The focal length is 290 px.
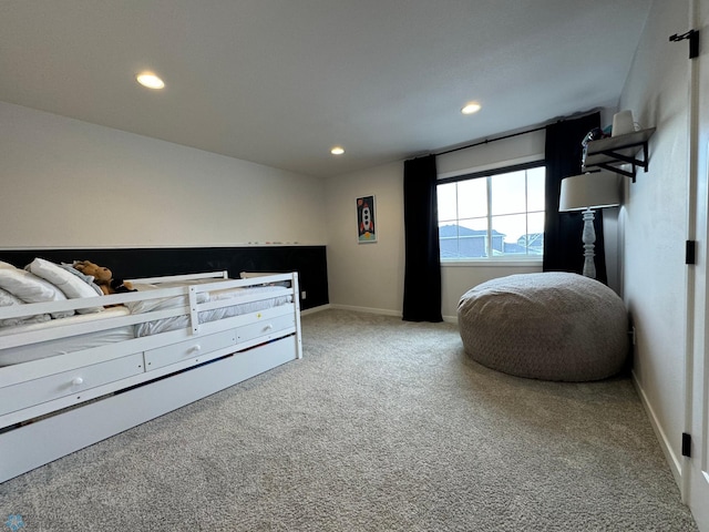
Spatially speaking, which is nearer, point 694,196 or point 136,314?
point 694,196

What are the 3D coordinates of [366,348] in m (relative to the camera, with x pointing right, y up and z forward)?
(0.12, -0.82, 2.89)

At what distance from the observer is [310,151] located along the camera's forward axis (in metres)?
3.49

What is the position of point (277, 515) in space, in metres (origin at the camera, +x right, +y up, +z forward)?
(-0.29, -0.93, 1.09)

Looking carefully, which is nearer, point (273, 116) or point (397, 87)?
point (397, 87)

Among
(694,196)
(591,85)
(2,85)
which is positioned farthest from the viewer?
(591,85)

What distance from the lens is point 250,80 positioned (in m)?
2.01

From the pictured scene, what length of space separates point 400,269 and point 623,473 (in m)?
3.08

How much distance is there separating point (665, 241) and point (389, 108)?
6.75 feet

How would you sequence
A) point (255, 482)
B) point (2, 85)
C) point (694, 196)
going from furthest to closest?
1. point (2, 85)
2. point (255, 482)
3. point (694, 196)

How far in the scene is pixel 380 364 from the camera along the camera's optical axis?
8.15 feet

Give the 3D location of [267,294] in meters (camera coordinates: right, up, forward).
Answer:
(-0.73, -0.24, 2.44)

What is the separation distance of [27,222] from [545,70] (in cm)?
404

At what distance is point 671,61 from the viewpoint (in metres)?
1.28

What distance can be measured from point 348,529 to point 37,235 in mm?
3034

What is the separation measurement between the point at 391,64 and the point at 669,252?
182 centimetres

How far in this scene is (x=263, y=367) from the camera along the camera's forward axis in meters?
2.39

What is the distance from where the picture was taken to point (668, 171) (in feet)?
4.26

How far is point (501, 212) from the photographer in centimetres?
340

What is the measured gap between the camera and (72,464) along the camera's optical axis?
1.41 metres

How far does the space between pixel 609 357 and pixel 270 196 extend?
3.92 metres

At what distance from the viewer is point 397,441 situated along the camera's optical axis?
148cm
